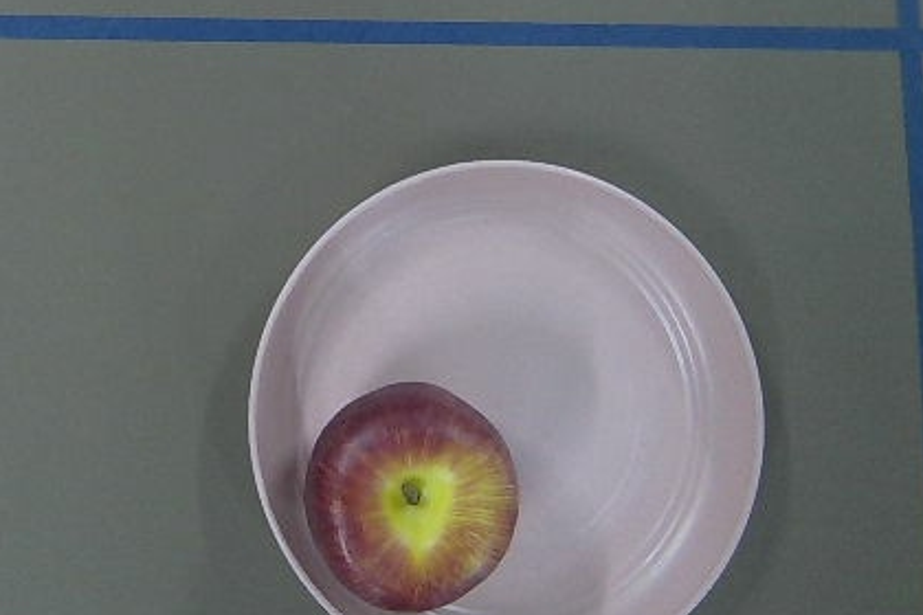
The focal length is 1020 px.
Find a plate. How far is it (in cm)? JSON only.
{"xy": [524, 288], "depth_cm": 42.1}
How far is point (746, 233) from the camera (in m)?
0.430
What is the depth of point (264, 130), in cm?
42.9
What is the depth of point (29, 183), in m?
0.424
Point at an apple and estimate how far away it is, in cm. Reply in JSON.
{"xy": [412, 477], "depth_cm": 34.9}
